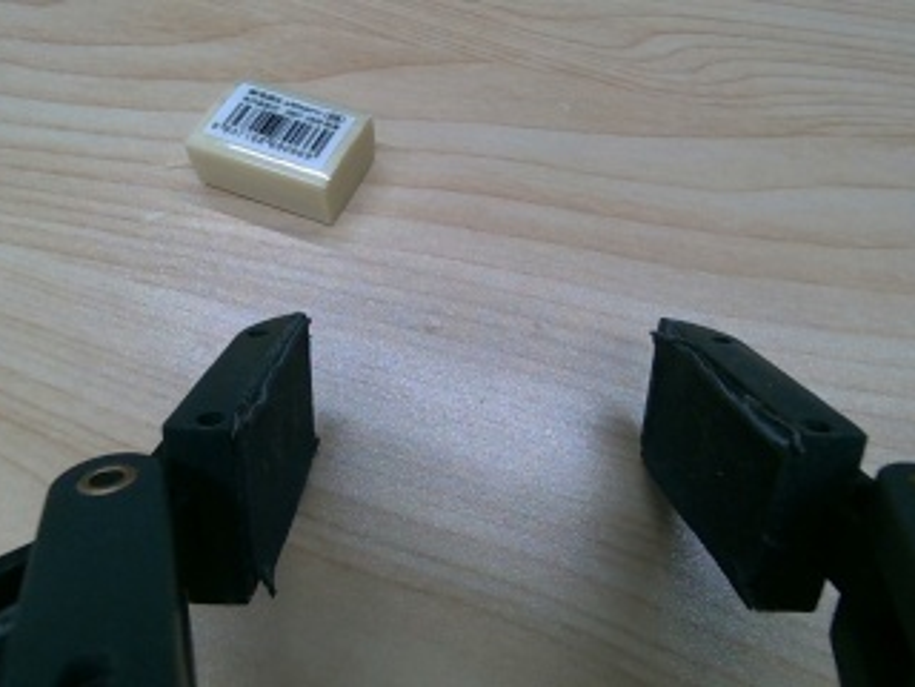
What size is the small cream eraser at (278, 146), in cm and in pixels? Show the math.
Real size: about 3.4 cm
Edges: (201, 122), (362, 174)
Size in pixels = sqrt((362 - 201)^2 + (174 - 122)^2) = 169 px
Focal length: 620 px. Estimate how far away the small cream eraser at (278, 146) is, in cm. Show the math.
Distance = focal length * real size / size in pixels = 620 * 3.4 / 169 = 12.5 cm
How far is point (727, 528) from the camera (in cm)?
7.3
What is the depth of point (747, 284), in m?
0.124
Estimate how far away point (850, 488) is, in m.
0.064
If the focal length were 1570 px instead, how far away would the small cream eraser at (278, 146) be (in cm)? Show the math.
Distance = focal length * real size / size in pixels = 1570 * 3.4 / 169 = 31.6 cm
